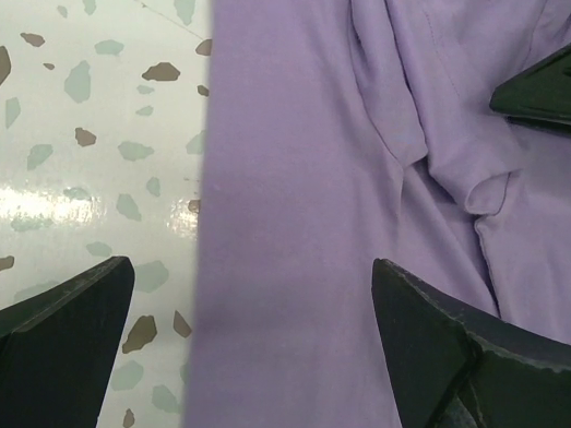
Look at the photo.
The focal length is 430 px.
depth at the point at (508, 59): 28 centimetres
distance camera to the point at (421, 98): 25 centimetres
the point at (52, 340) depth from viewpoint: 9 centimetres
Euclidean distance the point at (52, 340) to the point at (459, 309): 9 centimetres
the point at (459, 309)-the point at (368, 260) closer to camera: the point at (459, 309)
